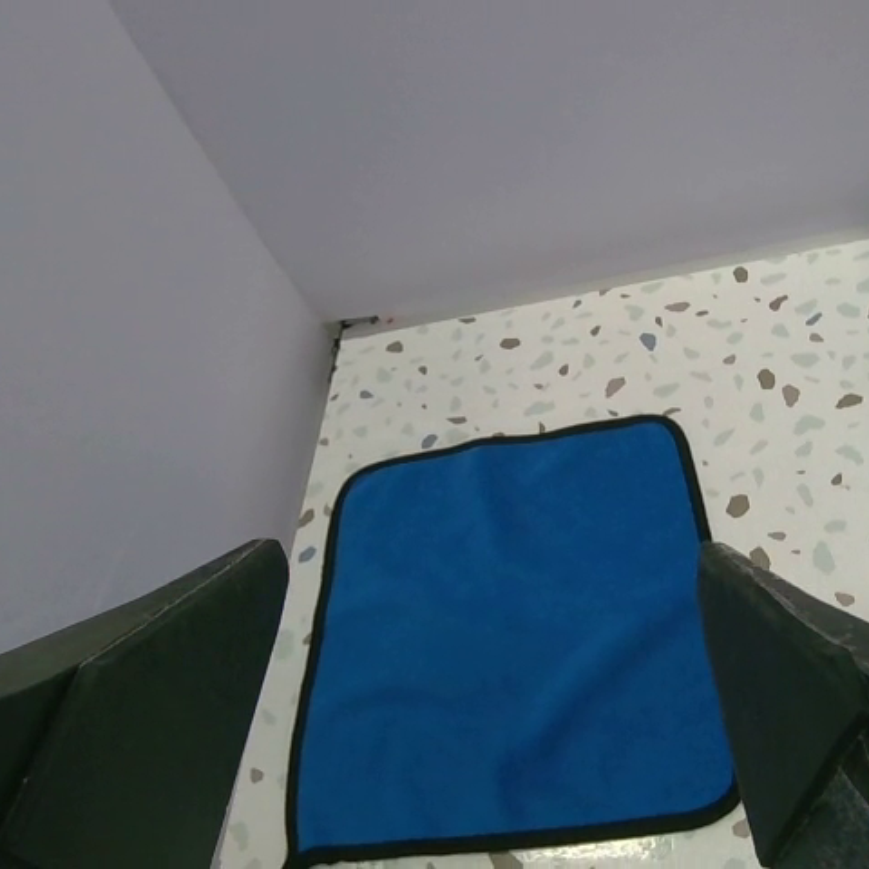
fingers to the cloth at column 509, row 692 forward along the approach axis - 9 cm
